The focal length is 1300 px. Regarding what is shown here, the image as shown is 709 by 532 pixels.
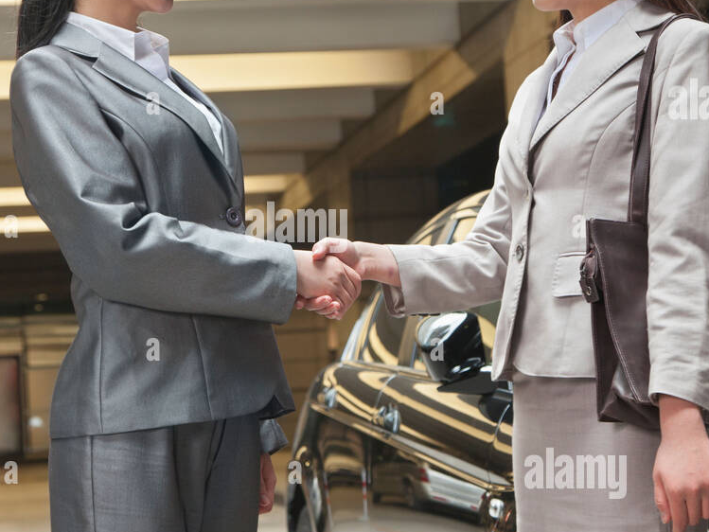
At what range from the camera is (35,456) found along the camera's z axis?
97.1ft

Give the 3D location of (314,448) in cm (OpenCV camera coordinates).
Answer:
(-14, 63, 453)

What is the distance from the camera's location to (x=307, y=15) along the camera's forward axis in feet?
36.8

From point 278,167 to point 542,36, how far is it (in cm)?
976

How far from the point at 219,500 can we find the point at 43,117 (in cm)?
66

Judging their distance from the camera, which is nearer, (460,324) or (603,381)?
(603,381)

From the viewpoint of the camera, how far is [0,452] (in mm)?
30080

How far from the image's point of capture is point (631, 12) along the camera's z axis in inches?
82.1

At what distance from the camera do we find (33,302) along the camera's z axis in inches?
1173

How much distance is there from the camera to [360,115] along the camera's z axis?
14.8m

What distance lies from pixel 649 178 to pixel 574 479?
47 cm

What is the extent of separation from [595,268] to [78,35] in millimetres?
917

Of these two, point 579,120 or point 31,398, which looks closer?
point 579,120

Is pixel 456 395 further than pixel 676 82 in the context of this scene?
Yes

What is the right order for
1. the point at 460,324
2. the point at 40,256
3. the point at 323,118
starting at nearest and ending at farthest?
the point at 460,324, the point at 323,118, the point at 40,256

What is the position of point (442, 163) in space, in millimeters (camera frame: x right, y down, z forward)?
(1105, -1292, 16478)

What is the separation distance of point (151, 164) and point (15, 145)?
0.23m

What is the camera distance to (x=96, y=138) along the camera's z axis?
6.51 ft

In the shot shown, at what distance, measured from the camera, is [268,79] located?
42.1ft

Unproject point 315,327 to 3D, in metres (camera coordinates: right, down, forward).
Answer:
(-0.77, 1.20, 25.71)

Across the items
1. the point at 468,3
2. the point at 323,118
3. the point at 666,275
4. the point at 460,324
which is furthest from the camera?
the point at 323,118

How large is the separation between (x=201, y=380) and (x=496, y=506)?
1.12 metres

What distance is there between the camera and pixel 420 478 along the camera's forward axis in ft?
11.2
